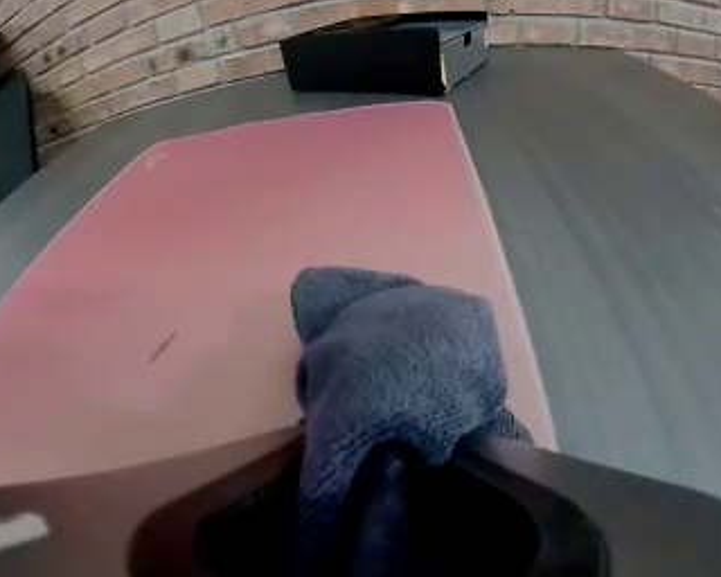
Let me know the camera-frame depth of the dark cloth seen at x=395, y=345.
0.096 metres.
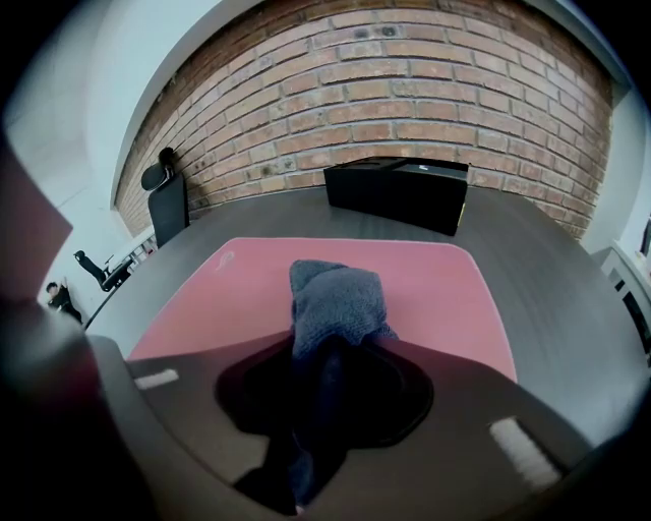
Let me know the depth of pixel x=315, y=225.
0.267 metres.
